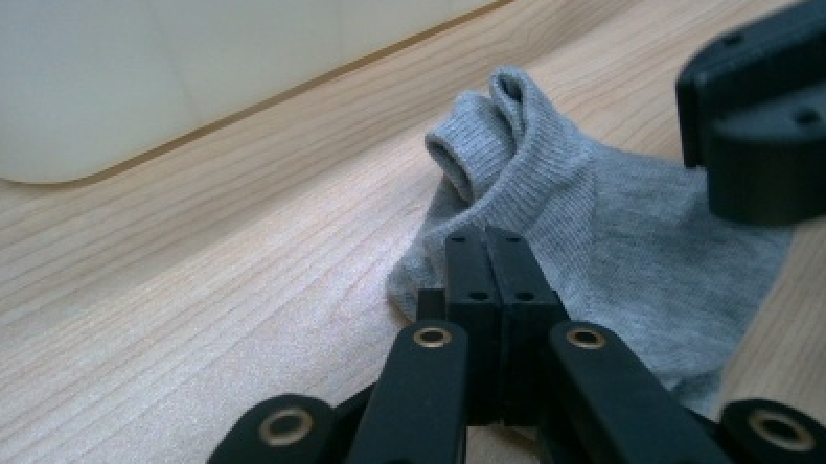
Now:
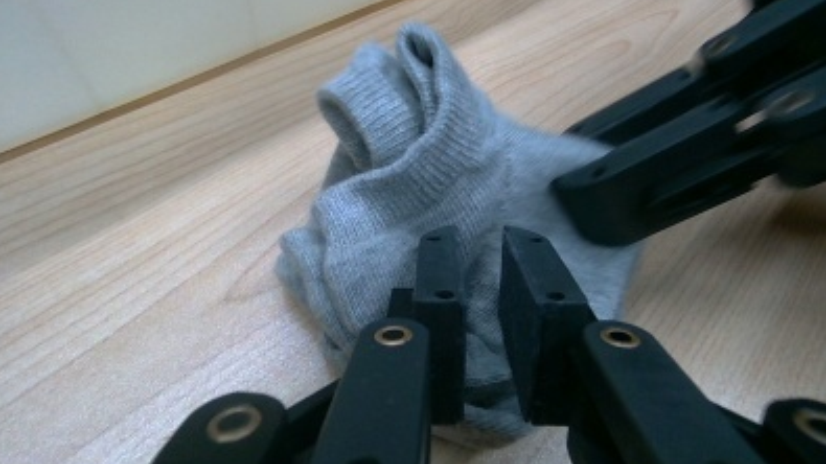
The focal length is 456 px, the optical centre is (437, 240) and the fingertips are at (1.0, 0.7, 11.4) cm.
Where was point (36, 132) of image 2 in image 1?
[140, 148]
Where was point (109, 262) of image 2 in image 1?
[218, 278]
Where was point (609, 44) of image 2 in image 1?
[674, 68]
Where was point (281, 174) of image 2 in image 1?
[371, 194]
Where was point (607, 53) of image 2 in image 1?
[673, 76]
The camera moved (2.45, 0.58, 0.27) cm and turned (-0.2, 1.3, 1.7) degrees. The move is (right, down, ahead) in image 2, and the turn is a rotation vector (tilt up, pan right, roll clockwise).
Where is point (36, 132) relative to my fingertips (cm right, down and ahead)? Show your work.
In image 1: (140, 148)
Lens distortion: small
With the camera's turn undone = (140, 148) rotated by (0.2, -1.3, -1.7) degrees = (122, 154)
Disparity in x = 122 − 36 = 86 px
Pixels from centre = 122 − 437 = -315 px
Depth = (focal length × move right − pixels from centre × move ahead) ÷ disparity = (456 × 2.45 − (-315) × 0.27) ÷ 86 = (1117.2 − (-85.05)) ÷ 86 = 1202.25 ÷ 86 = 14.0 cm
Right of the camera = (x − centre x) × depth ÷ focal length = (36 − 437) × 14.0 ÷ 456 = -12.3 cm
Down from the camera = (y − centre y) × depth ÷ focal length = (132 − 240) × 14.0 ÷ 456 = -3.3 cm
From the fingertips = (right, down, depth) − fingertips = (-12.3, -3.3, 14.0) − (1.0, 0.7, 11.4) = (-13.3, -4.0, 2.6) cm
Between the fingers? no
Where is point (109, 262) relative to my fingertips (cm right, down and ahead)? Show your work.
In image 1: (218, 278)
Lens distortion: small
With the camera's turn undone = (218, 278) rotated by (0.2, -1.3, -1.7) degrees = (206, 284)
Disparity in x = 206 − 109 = 97 px
Pixels from centre = 206 − 437 = -231 px
Depth = (focal length × move right − pixels from centre × move ahead) ÷ disparity = (456 × 2.45 − (-231) × 0.27) ÷ 97 = (1117.2 − (-62.37)) ÷ 97 = 1179.57 ÷ 97 = 12.2 cm
Right of the camera = (x − centre x) × depth ÷ focal length = (109 − 437) × 12.2 ÷ 456 = -8.8 cm
Down from the camera = (y − centre y) × depth ÷ focal length = (262 − 240) × 12.2 ÷ 456 = 0.6 cm
From the fingertips = (right, down, depth) − fingertips = (-8.8, 0.6, 12.2) − (1.0, 0.7, 11.4) = (-9.8, -0.1, 0.8) cm
Between the fingers? no
